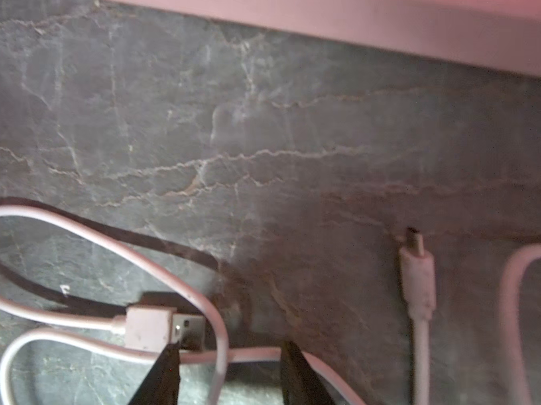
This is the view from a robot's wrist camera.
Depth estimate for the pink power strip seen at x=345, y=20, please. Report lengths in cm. 8.7 cm.
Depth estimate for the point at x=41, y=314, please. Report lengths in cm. 10.0 cm.
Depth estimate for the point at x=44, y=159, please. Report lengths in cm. 9.9 cm.
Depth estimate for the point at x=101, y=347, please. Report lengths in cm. 10.1 cm.
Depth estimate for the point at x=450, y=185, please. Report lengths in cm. 10.6 cm.
